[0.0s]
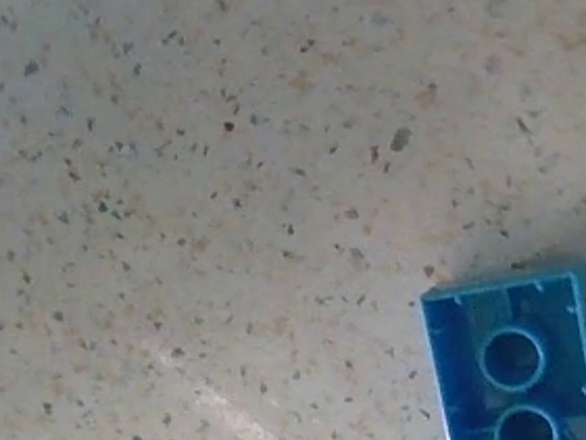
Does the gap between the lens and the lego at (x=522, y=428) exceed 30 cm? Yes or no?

No.

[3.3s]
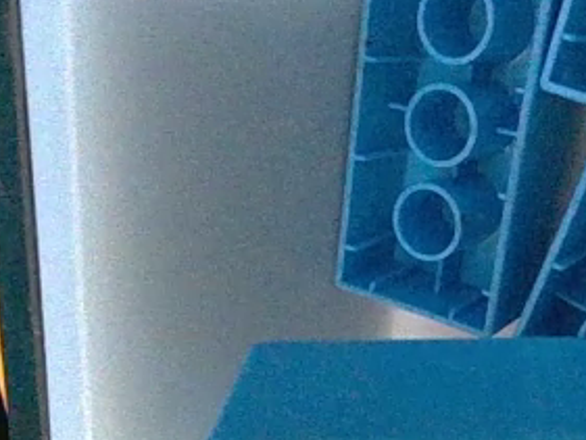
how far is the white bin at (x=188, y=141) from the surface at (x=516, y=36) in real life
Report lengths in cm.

5.1

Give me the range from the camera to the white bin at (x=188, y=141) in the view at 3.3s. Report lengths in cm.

11.7

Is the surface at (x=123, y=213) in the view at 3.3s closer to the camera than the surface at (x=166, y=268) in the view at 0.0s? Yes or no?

Yes.

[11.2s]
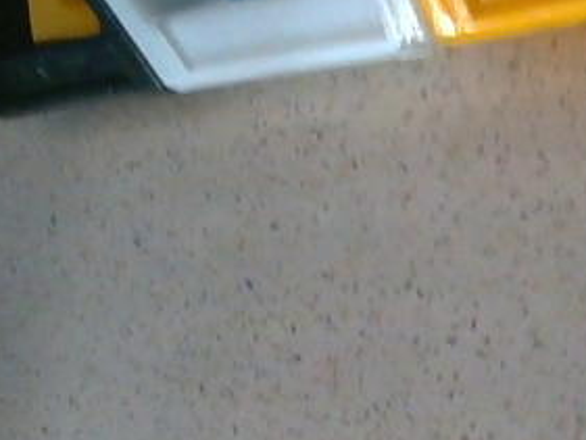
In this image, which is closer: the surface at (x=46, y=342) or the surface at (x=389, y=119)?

surface at (x=389, y=119)

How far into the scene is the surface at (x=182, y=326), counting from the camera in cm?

36.4

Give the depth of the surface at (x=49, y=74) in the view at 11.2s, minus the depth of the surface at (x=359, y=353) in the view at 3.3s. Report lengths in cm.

29.8

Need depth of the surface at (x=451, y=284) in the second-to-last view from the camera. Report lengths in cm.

13.9

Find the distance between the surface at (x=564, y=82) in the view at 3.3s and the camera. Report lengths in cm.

11.6

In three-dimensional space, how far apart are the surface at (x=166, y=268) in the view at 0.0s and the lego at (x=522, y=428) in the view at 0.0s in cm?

9.7

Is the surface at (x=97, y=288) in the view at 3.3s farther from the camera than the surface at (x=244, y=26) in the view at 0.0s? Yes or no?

No.

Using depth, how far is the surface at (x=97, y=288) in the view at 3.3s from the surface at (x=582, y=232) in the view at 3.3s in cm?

7.0

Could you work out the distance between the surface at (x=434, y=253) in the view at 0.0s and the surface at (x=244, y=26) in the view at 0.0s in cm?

6.6

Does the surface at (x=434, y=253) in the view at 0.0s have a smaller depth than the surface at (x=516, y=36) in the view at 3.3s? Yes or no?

No.

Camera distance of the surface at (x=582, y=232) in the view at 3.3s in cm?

11.9

